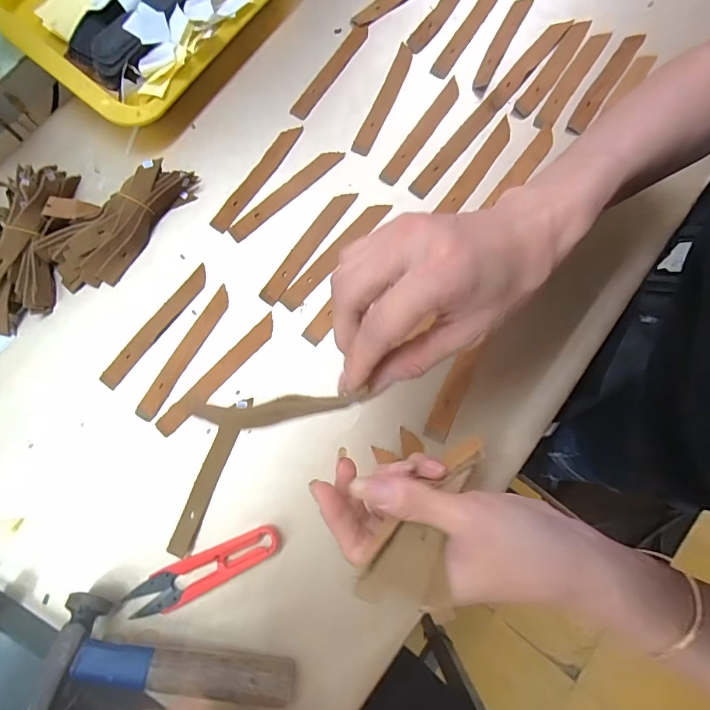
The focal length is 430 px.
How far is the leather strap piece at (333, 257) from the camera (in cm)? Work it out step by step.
Edges: (382, 205), (284, 306)
Physical size ≈ 12.1 cm
Size in the image = √((382 - 284)² + (306 - 205)²) = 141 px
Depth = focal length × physical size / size in the image = 430 × 12.1 / 141 = 36.9 cm
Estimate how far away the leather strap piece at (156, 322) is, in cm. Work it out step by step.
Edges: (205, 271), (104, 385)
Physical size ≈ 12.8 cm
Size in the image = √((205 - 104)² + (385 - 271)²) = 152 px
Depth = focal length × physical size / size in the image = 430 × 12.8 / 152 = 36.2 cm
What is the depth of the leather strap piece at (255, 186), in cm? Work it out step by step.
Edges: (298, 126), (216, 229)
Physical size ≈ 12.1 cm
Size in the image = √((298 - 216)² + (229 - 126)²) = 132 px
Depth = focal length × physical size / size in the image = 430 × 12.1 / 132 = 39.4 cm
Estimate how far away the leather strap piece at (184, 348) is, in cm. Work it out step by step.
Edges: (226, 291), (141, 418)
Physical size ≈ 12.7 cm
Size in the image = √((226 - 141)² + (418 - 291)²) = 153 px
Depth = focal length × physical size / size in the image = 430 × 12.7 / 153 = 35.7 cm
